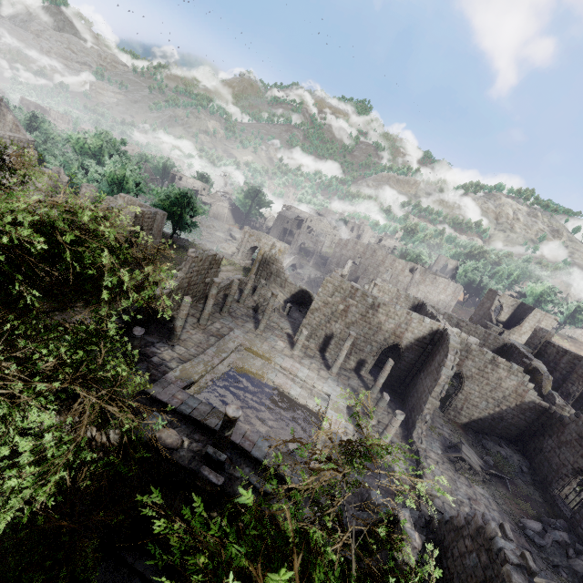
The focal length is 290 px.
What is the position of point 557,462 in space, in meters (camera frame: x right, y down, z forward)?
(18.02, 11.55, 19.72)

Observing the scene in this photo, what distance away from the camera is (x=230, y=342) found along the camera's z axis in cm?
2111

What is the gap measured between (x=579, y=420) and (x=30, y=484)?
93.7 ft

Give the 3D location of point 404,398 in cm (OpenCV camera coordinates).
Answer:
(922, 870, 2370)

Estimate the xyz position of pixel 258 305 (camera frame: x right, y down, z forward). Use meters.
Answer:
(-3.35, 1.42, 29.39)

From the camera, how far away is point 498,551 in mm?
9406

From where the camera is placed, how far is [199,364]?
57.7ft

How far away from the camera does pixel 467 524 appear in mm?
11195

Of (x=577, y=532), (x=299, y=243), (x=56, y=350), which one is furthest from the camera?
(x=299, y=243)

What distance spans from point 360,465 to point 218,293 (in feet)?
86.1

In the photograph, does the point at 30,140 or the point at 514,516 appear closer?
the point at 514,516

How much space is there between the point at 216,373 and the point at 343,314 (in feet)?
39.4

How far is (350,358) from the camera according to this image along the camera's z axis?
26.0 meters

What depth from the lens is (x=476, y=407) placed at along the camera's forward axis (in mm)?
23906

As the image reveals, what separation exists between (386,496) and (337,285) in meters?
14.8

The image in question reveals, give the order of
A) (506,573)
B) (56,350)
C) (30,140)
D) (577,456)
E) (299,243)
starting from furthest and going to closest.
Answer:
(299,243), (30,140), (577,456), (506,573), (56,350)

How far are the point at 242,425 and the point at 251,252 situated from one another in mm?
37091

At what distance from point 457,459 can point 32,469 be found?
23916 millimetres

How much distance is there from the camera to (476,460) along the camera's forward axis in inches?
778

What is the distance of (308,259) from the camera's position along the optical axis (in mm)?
76000

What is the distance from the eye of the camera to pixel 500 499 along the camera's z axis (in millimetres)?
17797

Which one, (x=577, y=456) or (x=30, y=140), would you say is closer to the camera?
(x=577, y=456)

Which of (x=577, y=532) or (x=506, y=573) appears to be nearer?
(x=506, y=573)
